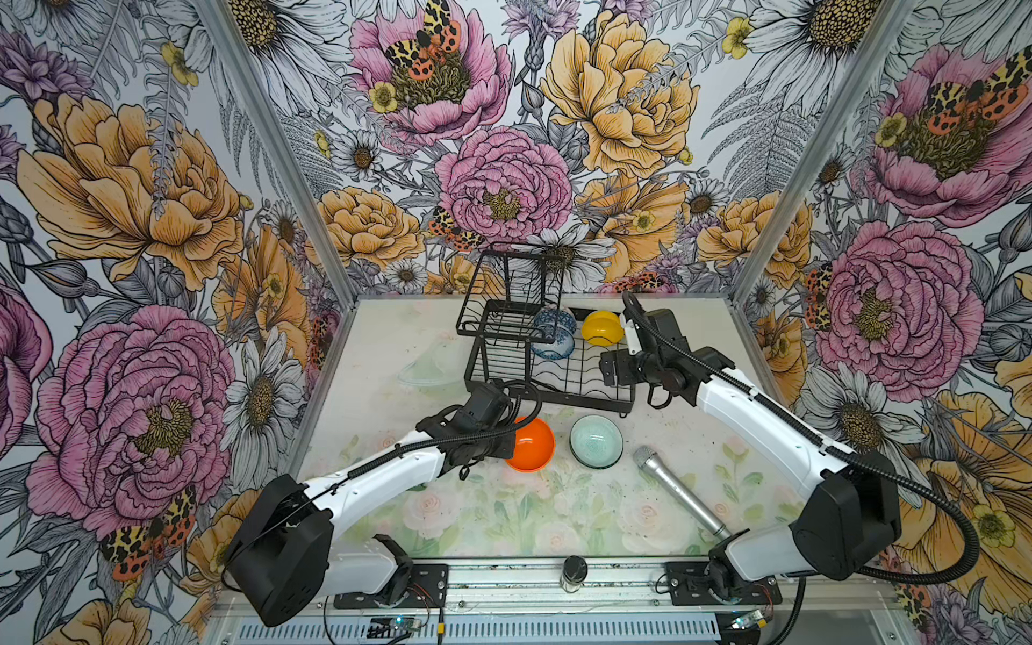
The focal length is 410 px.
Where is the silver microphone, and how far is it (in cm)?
(646, 456), 87.9 cm
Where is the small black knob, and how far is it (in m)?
(574, 567), 0.686 m
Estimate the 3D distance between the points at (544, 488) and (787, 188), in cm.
92.3
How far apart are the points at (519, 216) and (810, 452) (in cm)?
82.7
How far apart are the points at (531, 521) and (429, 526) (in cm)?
20.7
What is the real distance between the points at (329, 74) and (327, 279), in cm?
52.7
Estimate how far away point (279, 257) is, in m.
0.931
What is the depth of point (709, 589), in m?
0.741
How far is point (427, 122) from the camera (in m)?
0.891
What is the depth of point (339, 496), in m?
0.459
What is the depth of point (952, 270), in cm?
65.2
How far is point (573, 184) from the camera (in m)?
1.003
